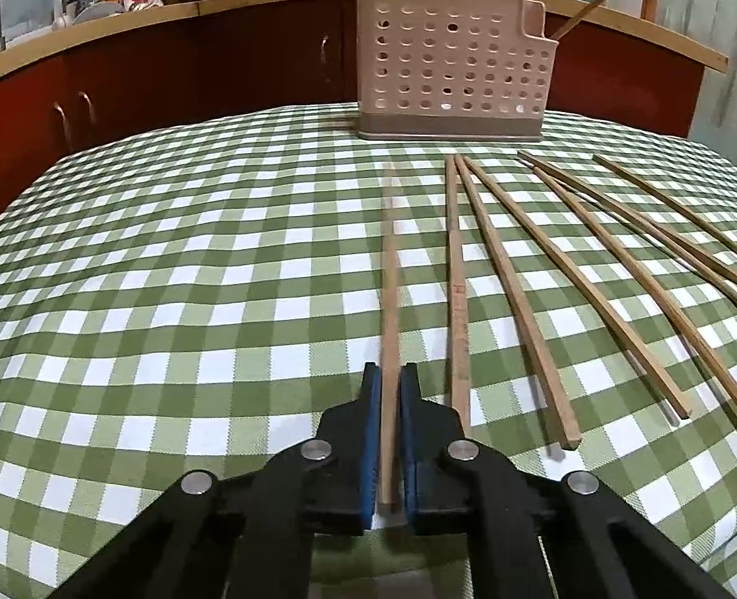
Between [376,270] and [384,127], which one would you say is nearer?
[376,270]

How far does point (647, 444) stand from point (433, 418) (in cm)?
9.0

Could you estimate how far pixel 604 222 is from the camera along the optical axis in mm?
218

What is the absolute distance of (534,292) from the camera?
0.166m

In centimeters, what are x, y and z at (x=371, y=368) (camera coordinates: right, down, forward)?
(0.1, 2.2, 12.2)

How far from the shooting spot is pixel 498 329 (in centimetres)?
15.0

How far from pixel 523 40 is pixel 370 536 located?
35.9cm

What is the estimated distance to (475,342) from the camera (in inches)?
5.72

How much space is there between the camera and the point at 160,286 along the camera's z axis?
0.561 ft

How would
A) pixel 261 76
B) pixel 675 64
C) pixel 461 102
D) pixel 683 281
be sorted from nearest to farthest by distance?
1. pixel 683 281
2. pixel 461 102
3. pixel 675 64
4. pixel 261 76

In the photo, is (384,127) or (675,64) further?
(675,64)

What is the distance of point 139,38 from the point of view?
0.514m

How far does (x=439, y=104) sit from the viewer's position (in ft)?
0.973

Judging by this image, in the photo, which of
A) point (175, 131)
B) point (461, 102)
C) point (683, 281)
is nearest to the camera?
point (683, 281)

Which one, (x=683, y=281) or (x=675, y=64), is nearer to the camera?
(x=683, y=281)

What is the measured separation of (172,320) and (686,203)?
1.315ft

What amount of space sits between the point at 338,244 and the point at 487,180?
12.3cm

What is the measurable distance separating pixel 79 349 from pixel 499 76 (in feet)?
1.177

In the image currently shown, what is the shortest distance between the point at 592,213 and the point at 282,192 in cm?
21.1

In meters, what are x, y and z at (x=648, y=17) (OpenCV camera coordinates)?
(0.855, -0.867, 0.693)

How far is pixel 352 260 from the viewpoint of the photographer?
186mm

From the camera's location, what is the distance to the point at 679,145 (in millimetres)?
402

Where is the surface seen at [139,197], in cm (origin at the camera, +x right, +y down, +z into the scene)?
(-17.7, -7.5, 24.9)
